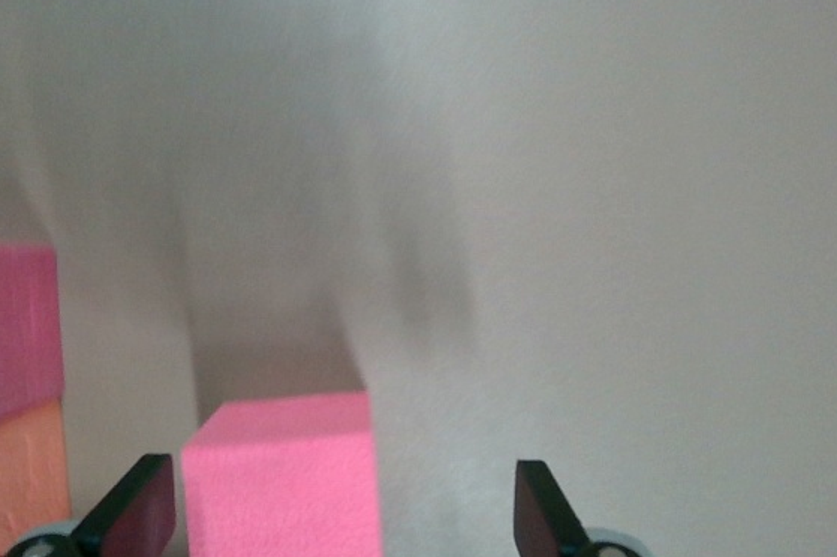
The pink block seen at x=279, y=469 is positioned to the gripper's left.
